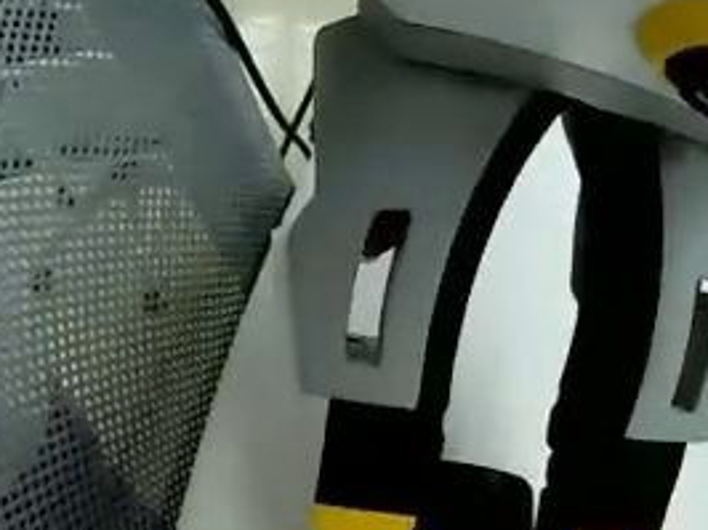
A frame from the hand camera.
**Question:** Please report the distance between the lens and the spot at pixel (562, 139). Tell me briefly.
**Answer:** Close to 12.3 inches.

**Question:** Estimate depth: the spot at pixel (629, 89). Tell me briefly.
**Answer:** Depth: 2.8 inches.

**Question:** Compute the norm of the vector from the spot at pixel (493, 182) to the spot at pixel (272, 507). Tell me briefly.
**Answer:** roughly 4.3 inches

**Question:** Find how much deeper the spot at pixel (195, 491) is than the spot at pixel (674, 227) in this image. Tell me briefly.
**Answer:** About 2.4 inches.

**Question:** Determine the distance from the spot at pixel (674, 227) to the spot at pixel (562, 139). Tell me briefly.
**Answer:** About 9.5 inches apart.

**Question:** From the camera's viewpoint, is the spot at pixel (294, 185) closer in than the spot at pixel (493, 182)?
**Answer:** No.

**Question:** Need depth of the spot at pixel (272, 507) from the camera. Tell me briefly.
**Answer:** Depth: 5.9 inches.

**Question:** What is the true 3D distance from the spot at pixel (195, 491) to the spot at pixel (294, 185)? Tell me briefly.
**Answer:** 6.0 inches or so.

